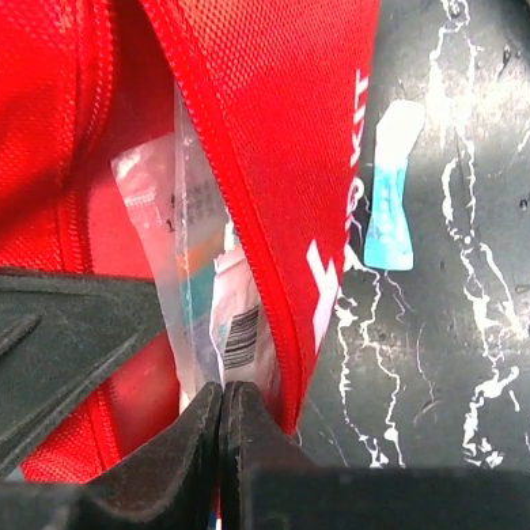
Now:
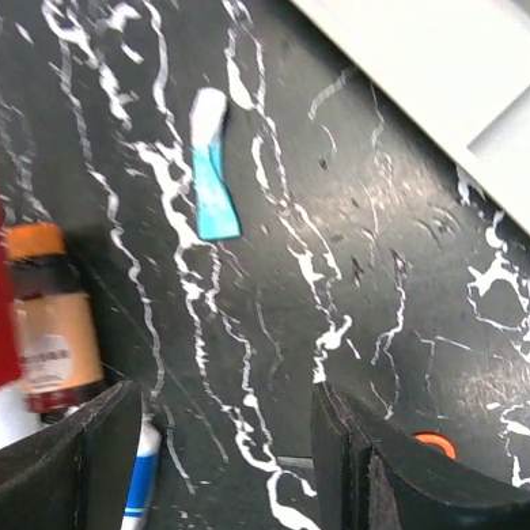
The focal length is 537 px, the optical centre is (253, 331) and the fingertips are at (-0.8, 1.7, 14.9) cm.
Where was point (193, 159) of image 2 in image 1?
[373, 179]
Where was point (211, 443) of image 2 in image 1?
[342, 465]
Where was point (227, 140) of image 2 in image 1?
[414, 161]
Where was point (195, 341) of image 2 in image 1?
[340, 369]
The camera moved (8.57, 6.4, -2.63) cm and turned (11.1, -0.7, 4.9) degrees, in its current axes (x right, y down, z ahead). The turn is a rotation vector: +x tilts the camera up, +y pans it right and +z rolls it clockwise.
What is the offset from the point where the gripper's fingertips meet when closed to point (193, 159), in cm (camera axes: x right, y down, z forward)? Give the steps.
Same point in image 1: (373, 179)
Lens distortion: small
Without the rotation = (373, 179) rotated by (-11.1, 0.7, -4.9) degrees = (367, 277)
Disparity in x = 367 - 193 = 174 px
Pixels from centre = 367 - 253 = 114 px
Depth = (focal length * move right - pixels from centre * move ahead) / disparity = (537 * 8.57 - 114 * (-2.63)) / 174 = (4602.09 - (-299.82)) / 174 = 4901.91 / 174 = 28.2 cm
Right of the camera = (x - centre x) * depth / focal length = (193 - 253) * 28.2 / 537 = -3.2 cm
Down from the camera = (y - centre y) * depth / focal length = (159 - 331) * 28.2 / 537 = -9.0 cm
Offset = (right, down, depth) - fingertips = (-3.2, -9.0, 28.2) - (-0.8, 1.7, 14.9) = (-2.4, -10.7, 13.3) cm
Between the fingers? no
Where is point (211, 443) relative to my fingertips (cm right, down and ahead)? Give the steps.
Same point in image 1: (342, 465)
Lens distortion: small
Without the rotation = (342, 465) rotated by (-11.1, 0.7, -4.9) degrees = (372, 574)
Disparity in x = 372 - 211 = 161 px
Pixels from centre = 372 - 253 = 119 px
Depth = (focal length * move right - pixels from centre * move ahead) / disparity = (537 * 8.57 - 119 * (-2.63)) / 161 = (4602.09 - (-312.97)) / 161 = 4915.06 / 161 = 30.5 cm
Right of the camera = (x - centre x) * depth / focal length = (211 - 253) * 30.5 / 537 = -2.4 cm
Down from the camera = (y - centre y) * depth / focal length = (443 - 331) * 30.5 / 537 = 6.4 cm
Offset = (right, down, depth) - fingertips = (-2.4, 6.4, 30.5) - (-0.8, 1.7, 14.9) = (-1.6, 4.7, 15.6) cm
Between the fingers? no
